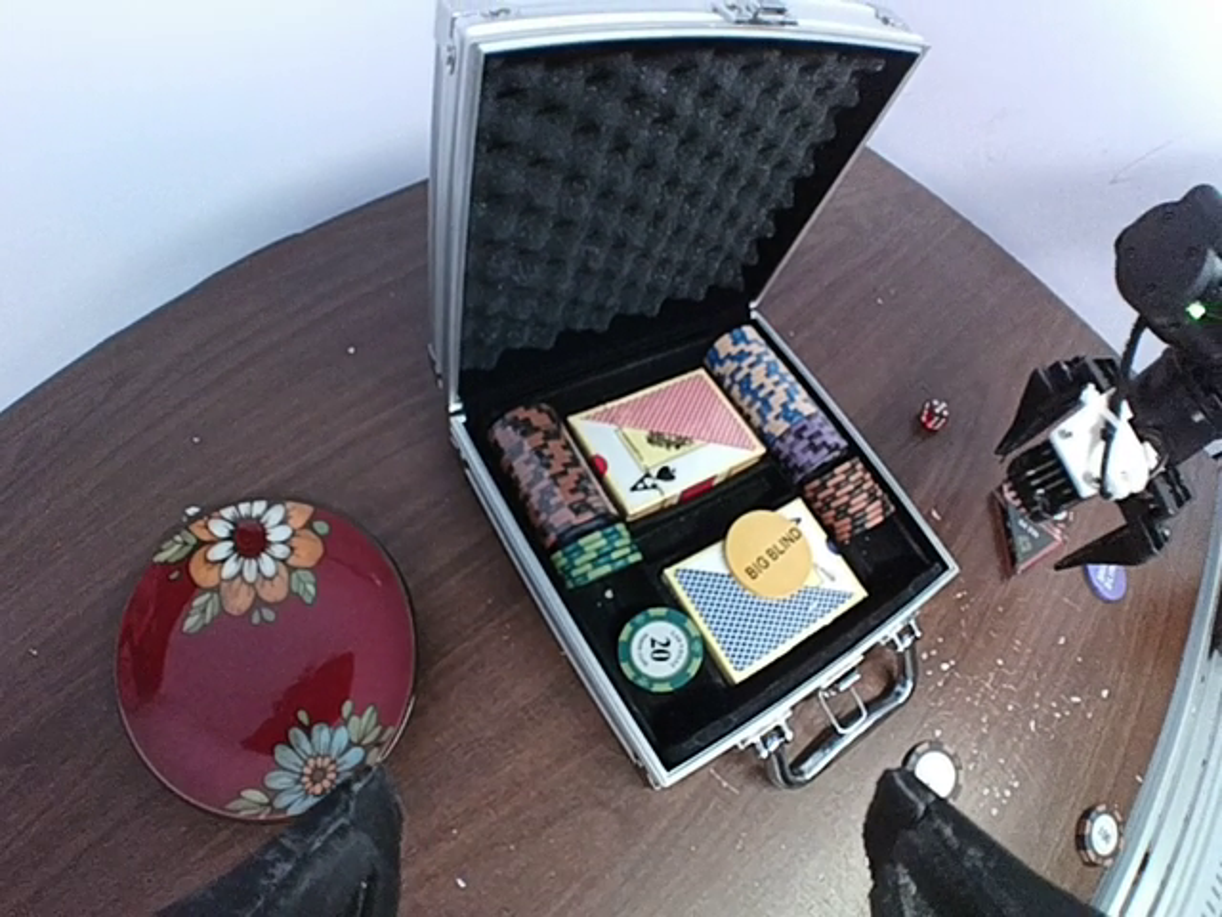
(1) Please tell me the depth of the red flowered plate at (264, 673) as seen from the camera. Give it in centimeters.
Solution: 26 cm.
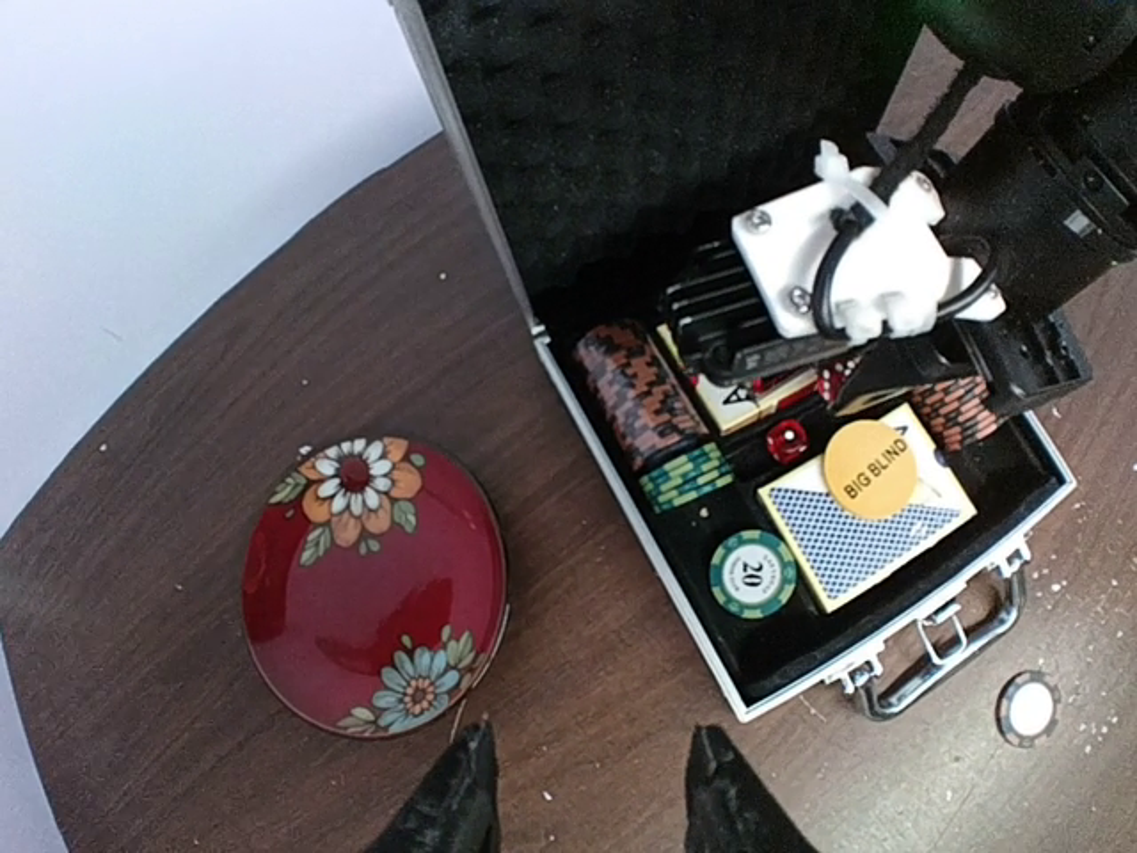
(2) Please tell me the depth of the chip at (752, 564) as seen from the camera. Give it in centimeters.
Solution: 26 cm.
